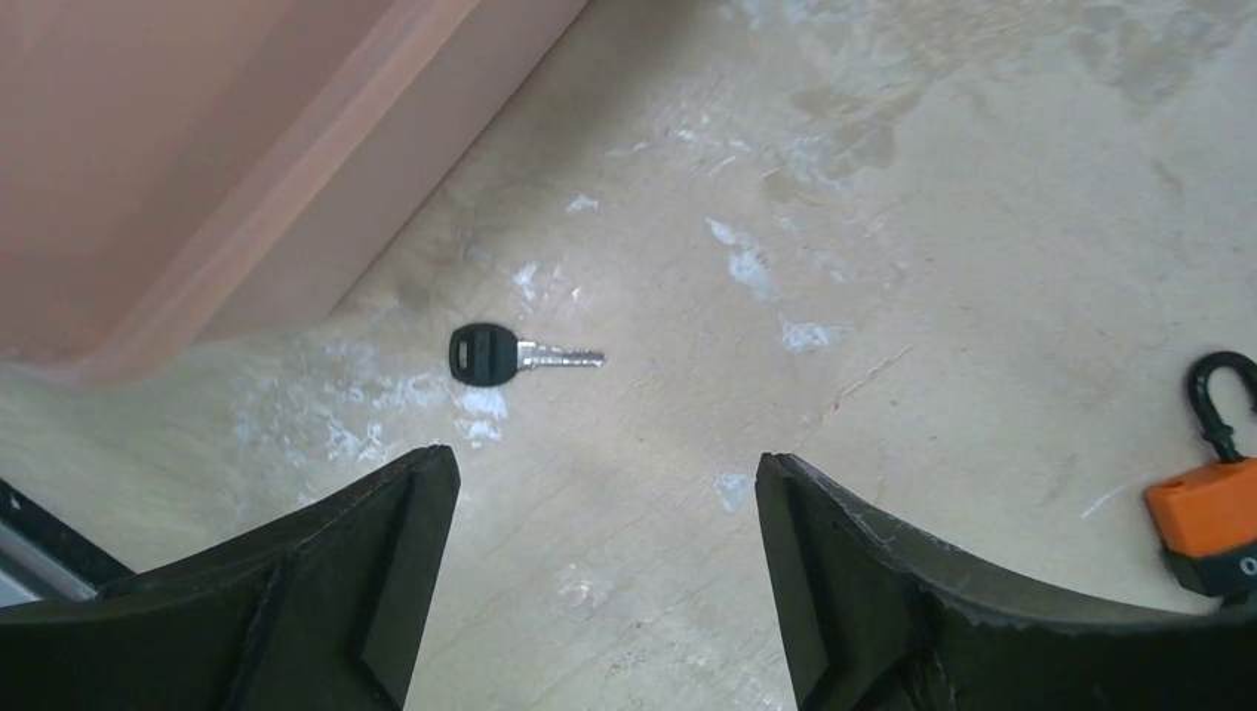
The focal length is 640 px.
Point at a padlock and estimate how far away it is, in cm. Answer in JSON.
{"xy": [1202, 504], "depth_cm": 24.4}
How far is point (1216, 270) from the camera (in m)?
0.261
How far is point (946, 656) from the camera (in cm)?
6.1
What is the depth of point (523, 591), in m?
0.269
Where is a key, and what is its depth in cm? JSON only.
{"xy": [491, 354], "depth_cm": 26.2}
